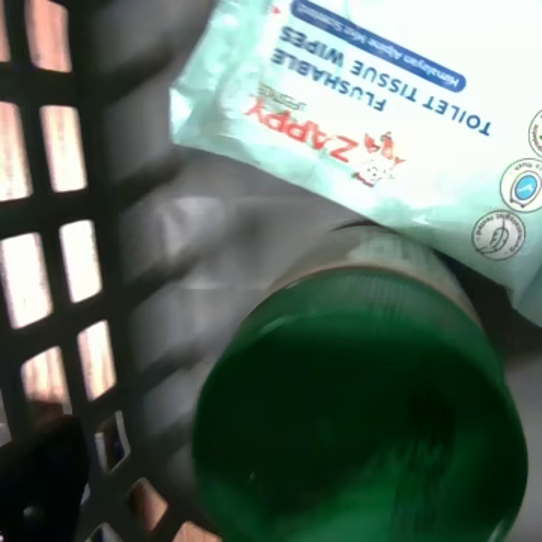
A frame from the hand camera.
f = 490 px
Suppose the robot spins its wrist half a turn around the camera's viewing axis. Would the green round lid at pixel (360, 443) then appear right or left of the pale green packet at pixel (470, 118)? -> Right.
Which would survive longer if the image were gradually cropped from the right: the green round lid at pixel (360, 443) or the pale green packet at pixel (470, 118)? -> The green round lid.
